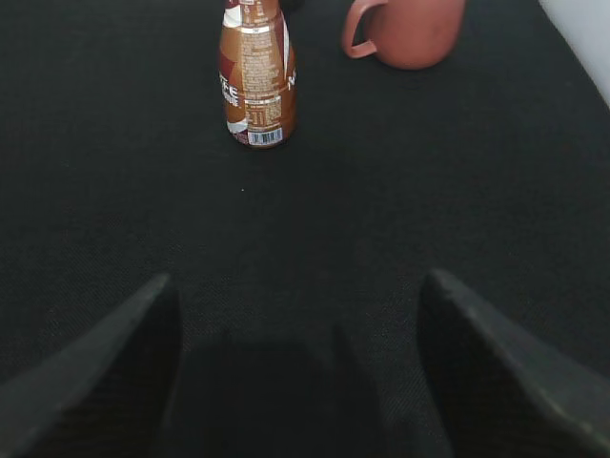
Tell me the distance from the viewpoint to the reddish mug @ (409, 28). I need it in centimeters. About 39.7cm
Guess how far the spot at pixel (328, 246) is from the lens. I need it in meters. About 0.316m
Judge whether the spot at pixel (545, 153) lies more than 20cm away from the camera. Yes
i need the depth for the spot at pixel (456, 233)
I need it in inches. About 12.7in
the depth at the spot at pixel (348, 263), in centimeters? About 30.8cm
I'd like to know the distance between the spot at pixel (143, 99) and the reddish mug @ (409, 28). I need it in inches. About 9.2in
